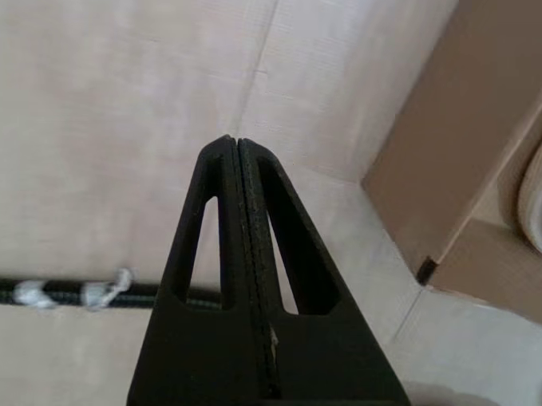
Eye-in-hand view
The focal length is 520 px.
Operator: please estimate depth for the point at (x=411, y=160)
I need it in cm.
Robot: 37.2 centimetres
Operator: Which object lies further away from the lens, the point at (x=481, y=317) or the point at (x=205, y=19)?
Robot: the point at (x=481, y=317)
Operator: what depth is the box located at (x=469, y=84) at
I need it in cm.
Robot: 33.6 centimetres
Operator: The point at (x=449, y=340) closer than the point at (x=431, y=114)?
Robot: no
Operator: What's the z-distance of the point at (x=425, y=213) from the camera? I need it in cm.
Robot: 34.1 centimetres
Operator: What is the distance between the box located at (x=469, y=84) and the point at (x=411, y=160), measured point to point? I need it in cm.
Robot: 6.2 centimetres
